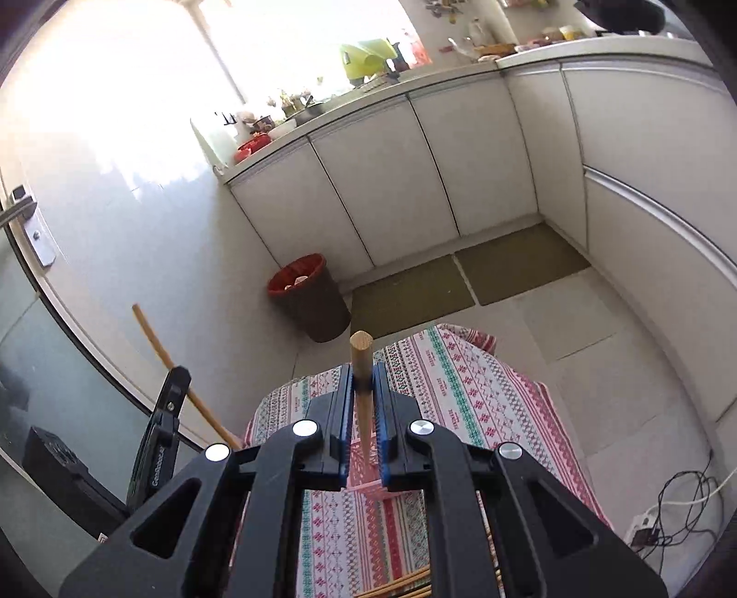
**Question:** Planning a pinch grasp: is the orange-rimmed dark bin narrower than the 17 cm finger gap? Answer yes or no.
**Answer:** No.

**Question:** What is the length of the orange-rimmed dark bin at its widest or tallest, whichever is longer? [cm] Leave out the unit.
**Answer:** 36.7

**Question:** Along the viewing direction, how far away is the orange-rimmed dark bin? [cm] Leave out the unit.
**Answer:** 105.2

